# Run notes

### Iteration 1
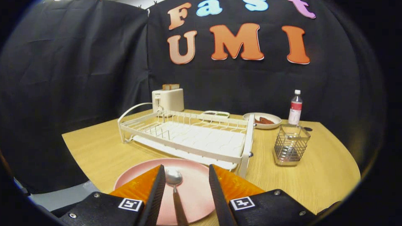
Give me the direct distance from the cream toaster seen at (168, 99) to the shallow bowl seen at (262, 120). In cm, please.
Approx. 47.5 centimeters

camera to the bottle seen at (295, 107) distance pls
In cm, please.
Approx. 52.2 centimeters

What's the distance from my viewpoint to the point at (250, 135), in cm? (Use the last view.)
Approx. 25.0 centimeters


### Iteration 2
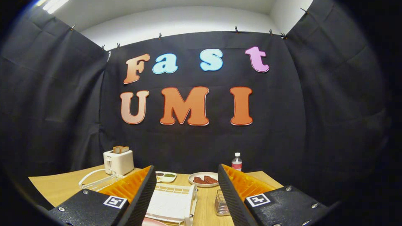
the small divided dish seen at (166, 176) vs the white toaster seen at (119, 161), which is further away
The small divided dish

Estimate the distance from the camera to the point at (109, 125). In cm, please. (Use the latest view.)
Approx. 94.3 centimeters

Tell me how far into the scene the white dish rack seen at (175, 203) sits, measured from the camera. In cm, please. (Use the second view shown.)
Approx. 38.9 centimeters

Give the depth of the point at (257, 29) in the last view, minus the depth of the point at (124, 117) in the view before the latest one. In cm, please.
51.8 centimeters

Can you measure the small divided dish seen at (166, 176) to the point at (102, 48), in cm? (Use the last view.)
Approx. 147.6 centimeters

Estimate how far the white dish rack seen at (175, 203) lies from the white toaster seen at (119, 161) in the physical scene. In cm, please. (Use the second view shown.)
Approx. 39.9 centimeters

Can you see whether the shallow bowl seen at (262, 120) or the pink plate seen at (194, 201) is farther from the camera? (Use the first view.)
The shallow bowl

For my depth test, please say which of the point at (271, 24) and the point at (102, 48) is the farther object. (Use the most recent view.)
The point at (271, 24)

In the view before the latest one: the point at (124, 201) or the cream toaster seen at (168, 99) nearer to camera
The point at (124, 201)

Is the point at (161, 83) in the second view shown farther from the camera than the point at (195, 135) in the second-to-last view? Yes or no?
Yes

